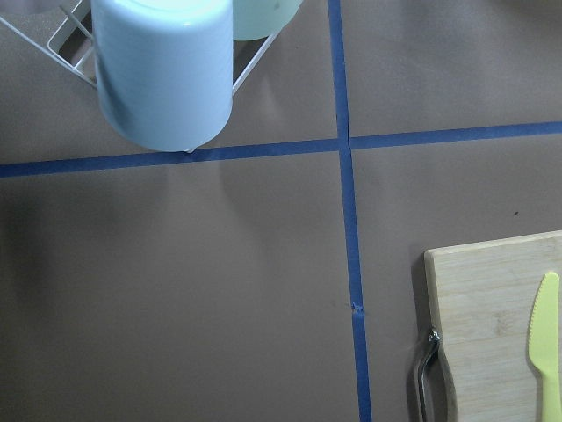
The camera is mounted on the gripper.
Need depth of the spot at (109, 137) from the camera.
32.0 centimetres

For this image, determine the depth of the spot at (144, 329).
32.4 centimetres

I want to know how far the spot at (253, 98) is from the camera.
32.4 centimetres

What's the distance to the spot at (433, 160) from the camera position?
33.0 centimetres

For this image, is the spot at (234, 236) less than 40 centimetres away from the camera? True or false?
true

